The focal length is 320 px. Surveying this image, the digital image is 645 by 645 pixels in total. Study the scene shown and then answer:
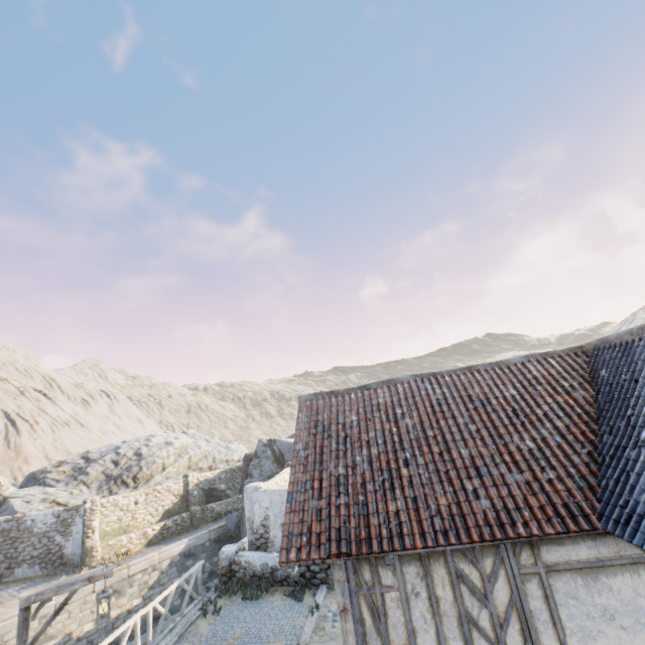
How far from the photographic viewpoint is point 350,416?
8.49 m

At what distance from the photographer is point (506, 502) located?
225 inches

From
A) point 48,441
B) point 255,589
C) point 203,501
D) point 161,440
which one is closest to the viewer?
point 255,589

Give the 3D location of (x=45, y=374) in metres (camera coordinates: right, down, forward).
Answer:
(-63.69, 11.95, 74.25)

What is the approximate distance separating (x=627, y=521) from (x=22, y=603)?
414 inches

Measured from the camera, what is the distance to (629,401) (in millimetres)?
5969

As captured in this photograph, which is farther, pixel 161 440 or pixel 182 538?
pixel 161 440

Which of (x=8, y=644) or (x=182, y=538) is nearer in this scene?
(x=8, y=644)

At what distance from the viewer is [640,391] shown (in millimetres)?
5812

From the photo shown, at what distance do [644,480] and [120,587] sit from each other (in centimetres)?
2040

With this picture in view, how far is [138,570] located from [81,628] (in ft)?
8.53

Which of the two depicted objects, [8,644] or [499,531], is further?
[8,644]

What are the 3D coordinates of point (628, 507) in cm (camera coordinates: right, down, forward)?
(451, 273, 476)

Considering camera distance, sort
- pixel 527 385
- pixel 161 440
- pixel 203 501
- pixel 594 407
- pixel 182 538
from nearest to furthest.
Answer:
pixel 594 407 → pixel 527 385 → pixel 182 538 → pixel 203 501 → pixel 161 440

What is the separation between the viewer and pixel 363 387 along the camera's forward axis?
364 inches

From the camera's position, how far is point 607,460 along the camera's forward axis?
5688 mm

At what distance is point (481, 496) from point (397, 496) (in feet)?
4.94

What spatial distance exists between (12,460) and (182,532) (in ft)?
125

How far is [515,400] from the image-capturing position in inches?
299

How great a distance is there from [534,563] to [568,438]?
2.47 meters

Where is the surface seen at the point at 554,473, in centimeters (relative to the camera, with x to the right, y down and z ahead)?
(431, 280, 598)

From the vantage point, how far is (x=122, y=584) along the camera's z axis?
50.2ft

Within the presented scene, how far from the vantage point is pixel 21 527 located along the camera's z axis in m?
17.4
